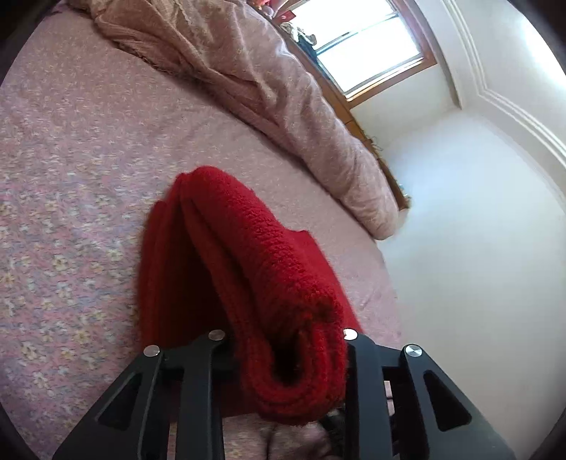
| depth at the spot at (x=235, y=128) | 0.38 meters |
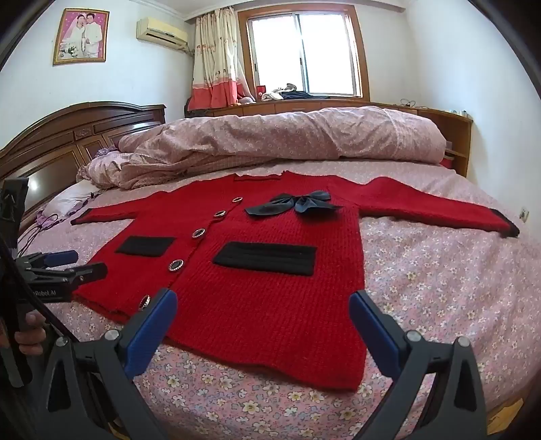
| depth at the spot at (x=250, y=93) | 2.26 meters |
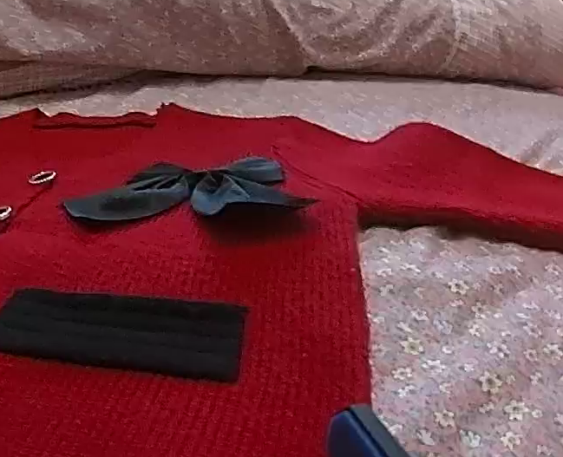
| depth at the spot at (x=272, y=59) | 0.65 meters |
